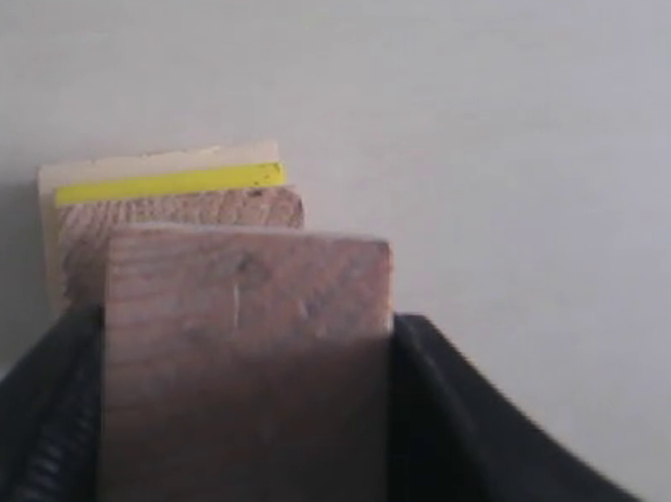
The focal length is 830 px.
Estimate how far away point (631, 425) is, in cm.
36.0
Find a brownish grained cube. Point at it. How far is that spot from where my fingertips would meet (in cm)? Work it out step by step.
Where the fingertips would meet: at (256, 373), depth ≈ 12.0 cm
Brownish grained cube: at (238, 320), depth ≈ 10.8 cm
Forward = object depth - fingertip depth = 10.8 - 12.0 = -1.2 cm
Right of the fingertips ≈ -0.2 cm
Down from the fingertips ≈ -1.0 cm
Total distance = sqrt(forward^2 + right^2 + down^2) = sqrt((-1.2)^2 + (-0.2)^2 + (-1.0)^2) = 1.6 cm
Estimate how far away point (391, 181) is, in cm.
35.6
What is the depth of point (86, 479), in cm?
10.0
